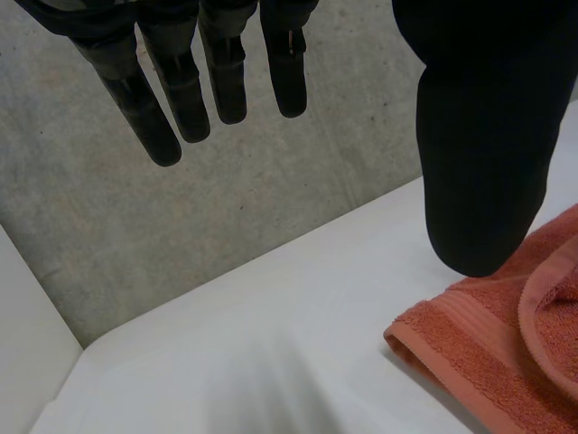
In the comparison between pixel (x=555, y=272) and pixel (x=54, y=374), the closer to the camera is pixel (x=555, y=272).
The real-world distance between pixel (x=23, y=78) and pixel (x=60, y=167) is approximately 0.14 metres.
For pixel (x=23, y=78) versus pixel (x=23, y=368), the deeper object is pixel (x=23, y=78).
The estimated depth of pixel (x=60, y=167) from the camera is 0.57 metres.
